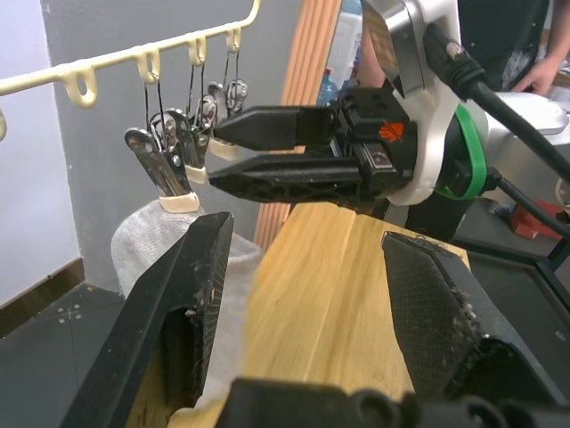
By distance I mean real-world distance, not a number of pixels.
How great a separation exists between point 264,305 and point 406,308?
33.9 cm

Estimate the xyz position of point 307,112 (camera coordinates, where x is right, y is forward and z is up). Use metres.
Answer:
(0.012, 0.194, 0.055)

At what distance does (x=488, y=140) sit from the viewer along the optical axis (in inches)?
6.96

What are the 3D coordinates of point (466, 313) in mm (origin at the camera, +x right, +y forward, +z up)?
(33, 64, -18)

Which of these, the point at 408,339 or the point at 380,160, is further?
the point at 380,160

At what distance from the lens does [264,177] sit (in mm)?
147

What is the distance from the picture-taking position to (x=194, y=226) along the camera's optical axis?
82mm

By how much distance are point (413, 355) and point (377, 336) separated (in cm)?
33.4

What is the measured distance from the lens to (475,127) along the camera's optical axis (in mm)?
176

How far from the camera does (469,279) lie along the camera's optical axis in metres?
0.072

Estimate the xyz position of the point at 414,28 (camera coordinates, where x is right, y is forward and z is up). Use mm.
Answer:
(47, 125, 66)

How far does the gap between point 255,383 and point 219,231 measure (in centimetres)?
4.1

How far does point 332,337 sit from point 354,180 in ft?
0.898

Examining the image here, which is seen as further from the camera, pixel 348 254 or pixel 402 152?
pixel 348 254

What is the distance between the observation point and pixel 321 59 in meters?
0.574

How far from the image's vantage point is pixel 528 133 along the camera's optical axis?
0.402 feet

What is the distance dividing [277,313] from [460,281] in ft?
1.147

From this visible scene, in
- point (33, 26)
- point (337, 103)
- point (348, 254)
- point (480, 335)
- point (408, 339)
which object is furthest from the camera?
point (33, 26)

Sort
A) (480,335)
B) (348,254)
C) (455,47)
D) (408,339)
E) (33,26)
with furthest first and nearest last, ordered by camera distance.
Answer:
(33,26) → (348,254) → (455,47) → (408,339) → (480,335)

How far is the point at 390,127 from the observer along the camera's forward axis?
163 mm

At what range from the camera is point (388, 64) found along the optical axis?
14.0 cm

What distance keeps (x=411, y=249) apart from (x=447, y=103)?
89 millimetres

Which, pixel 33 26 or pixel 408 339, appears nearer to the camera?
pixel 408 339
